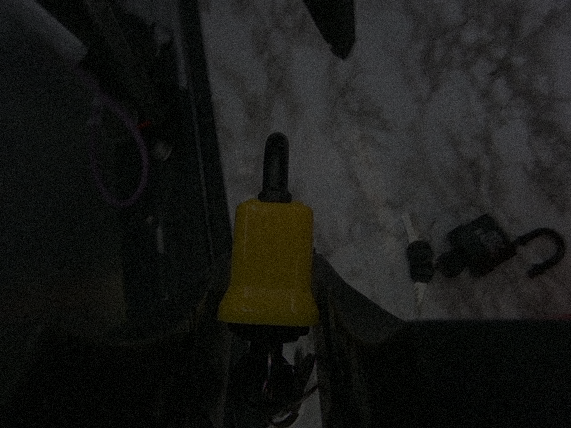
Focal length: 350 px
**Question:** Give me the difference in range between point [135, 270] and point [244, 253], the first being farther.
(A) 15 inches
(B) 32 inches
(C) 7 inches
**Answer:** (A)

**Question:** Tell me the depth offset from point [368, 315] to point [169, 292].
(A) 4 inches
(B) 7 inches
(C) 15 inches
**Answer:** (C)

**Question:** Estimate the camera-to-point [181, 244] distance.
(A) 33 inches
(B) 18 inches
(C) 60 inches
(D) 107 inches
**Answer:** (B)

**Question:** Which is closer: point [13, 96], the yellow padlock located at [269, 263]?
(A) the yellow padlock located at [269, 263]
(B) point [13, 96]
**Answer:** (A)

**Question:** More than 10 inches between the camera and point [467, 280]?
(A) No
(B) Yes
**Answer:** (B)

